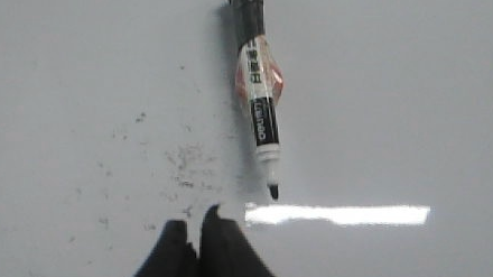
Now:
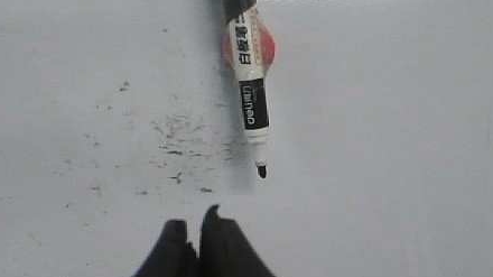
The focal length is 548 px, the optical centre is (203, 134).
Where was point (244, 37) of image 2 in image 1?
[255, 59]
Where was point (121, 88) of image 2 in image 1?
[138, 118]
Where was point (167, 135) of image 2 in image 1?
[179, 165]
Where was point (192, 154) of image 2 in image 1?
[203, 186]
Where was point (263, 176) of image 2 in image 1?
[275, 198]
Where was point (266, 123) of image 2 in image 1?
[277, 141]
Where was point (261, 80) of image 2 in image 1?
[271, 100]
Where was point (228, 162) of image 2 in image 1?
[239, 195]
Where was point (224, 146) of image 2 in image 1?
[235, 179]
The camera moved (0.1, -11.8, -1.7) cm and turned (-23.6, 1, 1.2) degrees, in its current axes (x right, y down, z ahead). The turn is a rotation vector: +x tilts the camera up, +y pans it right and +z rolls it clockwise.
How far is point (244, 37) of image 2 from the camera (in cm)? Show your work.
Match in image 1: (255, 59)
Lens distortion: small
With the camera's turn undone = (255, 59) rotated by (23.6, -1, -1.2) degrees = (248, -201)
Shift in y = -201 - 37 = -238 px
Pixels from centre = -201 - 134 = -335 px
Depth = (focal length * move down - pixels from centre * move ahead) / shift = (548 * (-11.8) - (-335) * (-1.7)) / (-238) = (-6466.4 - 569.5) / (-238) = -7035.9 / (-238) = 29.6 cm
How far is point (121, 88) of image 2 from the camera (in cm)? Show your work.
Match in image 1: (138, 118)
Lens distortion: small
With the camera's turn undone = (138, 118) rotated by (23.6, -1, -1.2) degrees = (118, -123)
Shift in y = -123 - 88 = -211 px
Pixels from centre = -123 - 134 = -257 px
Depth = (focal length * move down - pixels from centre * move ahead) / shift = (548 * (-11.8) - (-257) * (-1.7)) / (-211) = (-6466.4 - 436.9) / (-211) = -6903.3 / (-211) = 32.7 cm
